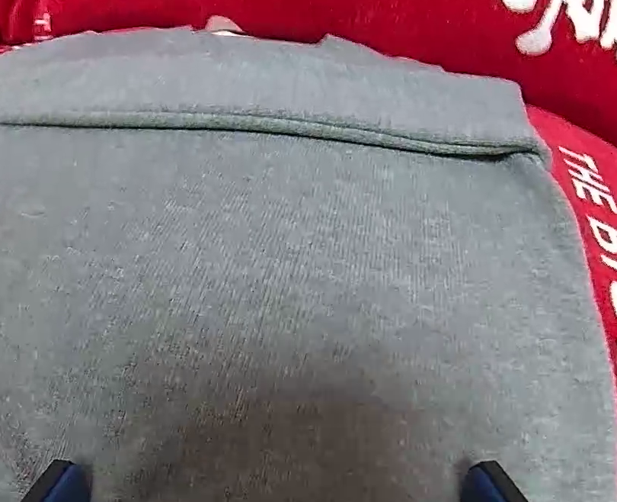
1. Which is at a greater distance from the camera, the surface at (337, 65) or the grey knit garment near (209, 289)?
The surface at (337, 65), I'd say.
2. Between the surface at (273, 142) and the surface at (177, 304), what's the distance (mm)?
Around 103mm.
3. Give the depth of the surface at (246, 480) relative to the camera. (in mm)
Depth: 105mm.
